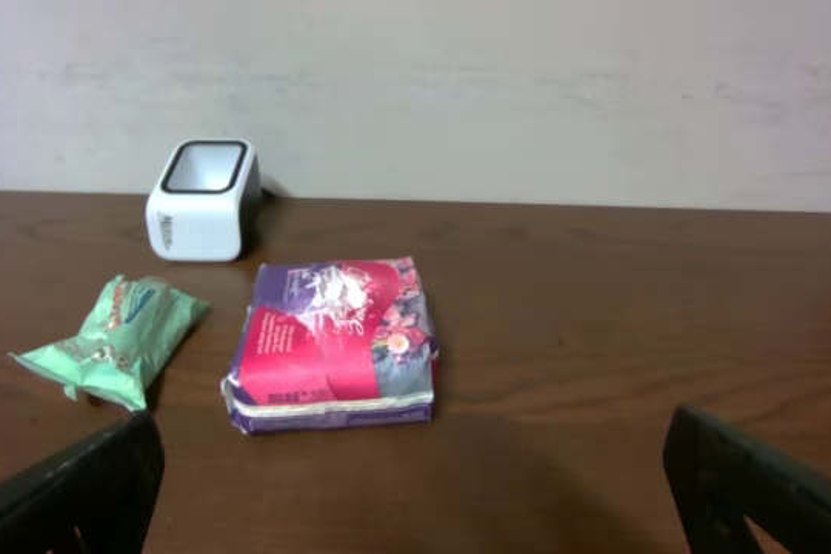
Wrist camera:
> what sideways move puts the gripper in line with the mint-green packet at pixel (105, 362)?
left by 18.9 cm
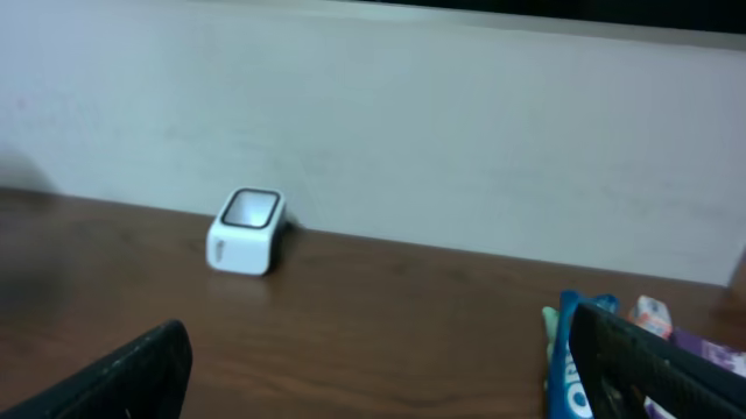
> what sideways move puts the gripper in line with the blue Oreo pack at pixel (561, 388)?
right by 18.1 cm
